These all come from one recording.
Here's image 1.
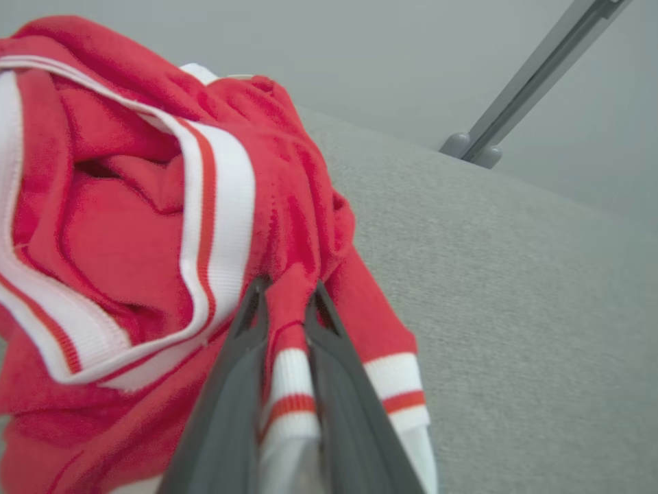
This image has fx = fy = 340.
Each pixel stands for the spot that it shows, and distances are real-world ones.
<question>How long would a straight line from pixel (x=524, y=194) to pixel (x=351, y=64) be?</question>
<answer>~34.0 cm</answer>
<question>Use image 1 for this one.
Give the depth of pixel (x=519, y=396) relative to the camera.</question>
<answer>~18.5 cm</answer>
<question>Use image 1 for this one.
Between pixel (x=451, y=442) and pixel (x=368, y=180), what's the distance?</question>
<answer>~17.6 cm</answer>
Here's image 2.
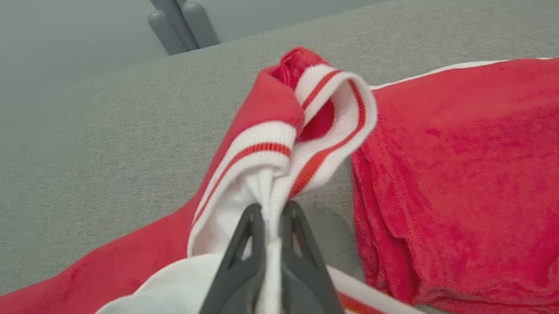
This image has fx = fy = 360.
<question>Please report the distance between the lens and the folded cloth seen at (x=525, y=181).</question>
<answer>~19.7 cm</answer>
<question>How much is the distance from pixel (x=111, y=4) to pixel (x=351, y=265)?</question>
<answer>~68.1 cm</answer>
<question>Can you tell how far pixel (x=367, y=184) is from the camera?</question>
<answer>~20.7 cm</answer>
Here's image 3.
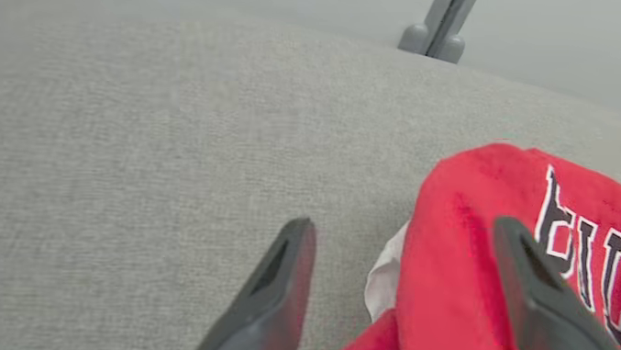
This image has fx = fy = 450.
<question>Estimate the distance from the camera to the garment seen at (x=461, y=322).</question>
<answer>~15.4 cm</answer>
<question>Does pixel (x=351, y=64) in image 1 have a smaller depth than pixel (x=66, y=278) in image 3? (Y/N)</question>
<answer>N</answer>
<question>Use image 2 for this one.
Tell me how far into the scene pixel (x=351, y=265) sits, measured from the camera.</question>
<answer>~21.7 cm</answer>
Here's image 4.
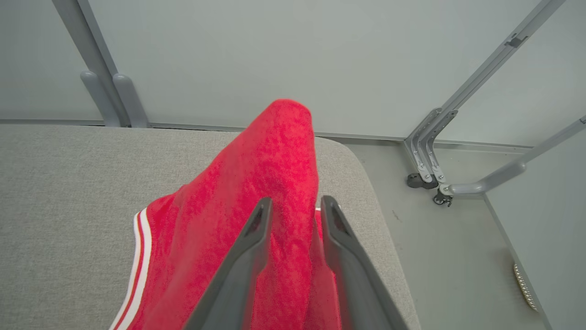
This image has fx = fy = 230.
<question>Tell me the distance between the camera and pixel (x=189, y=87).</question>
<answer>~58.7 cm</answer>
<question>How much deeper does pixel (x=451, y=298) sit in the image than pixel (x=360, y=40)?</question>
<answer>~13.7 cm</answer>
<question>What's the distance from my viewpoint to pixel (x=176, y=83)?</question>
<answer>~57.3 cm</answer>
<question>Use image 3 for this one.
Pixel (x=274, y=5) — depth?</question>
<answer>~73.4 cm</answer>
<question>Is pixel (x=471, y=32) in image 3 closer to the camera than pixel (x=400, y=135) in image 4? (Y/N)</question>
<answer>Y</answer>
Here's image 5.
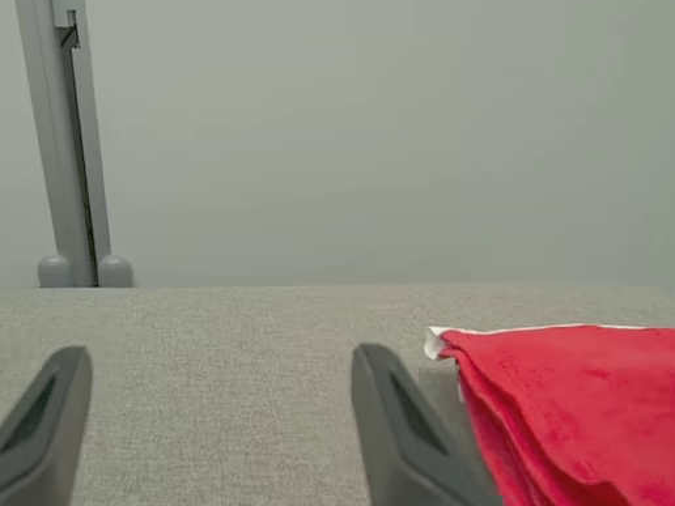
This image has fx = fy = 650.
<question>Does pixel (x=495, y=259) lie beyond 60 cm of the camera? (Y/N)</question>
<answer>Y</answer>
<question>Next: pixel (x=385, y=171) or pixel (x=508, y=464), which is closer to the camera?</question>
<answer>pixel (x=508, y=464)</answer>
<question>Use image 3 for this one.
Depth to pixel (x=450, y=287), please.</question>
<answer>~16.4 cm</answer>
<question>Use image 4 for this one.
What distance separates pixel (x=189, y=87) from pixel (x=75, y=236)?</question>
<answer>~47.9 cm</answer>
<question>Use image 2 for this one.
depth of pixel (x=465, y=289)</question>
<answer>~17.6 cm</answer>
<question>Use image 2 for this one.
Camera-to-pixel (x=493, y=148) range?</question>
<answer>~20.3 cm</answer>
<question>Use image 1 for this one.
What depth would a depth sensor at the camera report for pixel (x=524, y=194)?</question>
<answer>~35.3 cm</answer>
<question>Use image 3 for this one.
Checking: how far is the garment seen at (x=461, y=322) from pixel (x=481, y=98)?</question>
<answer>~28.1 cm</answer>
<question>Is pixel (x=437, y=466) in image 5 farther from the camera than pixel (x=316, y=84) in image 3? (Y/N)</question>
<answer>N</answer>
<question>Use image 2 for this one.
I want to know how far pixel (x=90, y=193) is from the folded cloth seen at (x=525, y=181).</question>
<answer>~31.8 cm</answer>
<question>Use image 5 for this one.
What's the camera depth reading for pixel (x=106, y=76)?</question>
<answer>~66.5 cm</answer>
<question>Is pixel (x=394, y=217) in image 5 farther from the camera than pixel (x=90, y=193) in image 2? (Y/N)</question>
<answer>Y</answer>
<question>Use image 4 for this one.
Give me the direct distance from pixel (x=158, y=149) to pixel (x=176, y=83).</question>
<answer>~35.8 cm</answer>
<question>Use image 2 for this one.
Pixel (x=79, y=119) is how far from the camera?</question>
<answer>~37.4 cm</answer>
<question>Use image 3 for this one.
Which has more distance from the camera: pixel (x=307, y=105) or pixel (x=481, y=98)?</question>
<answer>pixel (x=481, y=98)</answer>
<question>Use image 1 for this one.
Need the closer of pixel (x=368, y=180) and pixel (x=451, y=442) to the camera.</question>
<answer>pixel (x=451, y=442)</answer>
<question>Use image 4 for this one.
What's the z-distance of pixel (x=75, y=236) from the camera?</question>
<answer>~22.0 cm</answer>
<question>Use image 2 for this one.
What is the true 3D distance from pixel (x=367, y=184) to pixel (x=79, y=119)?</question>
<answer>~31.7 cm</answer>
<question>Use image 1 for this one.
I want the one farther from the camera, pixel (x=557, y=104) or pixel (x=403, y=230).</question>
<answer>pixel (x=557, y=104)</answer>
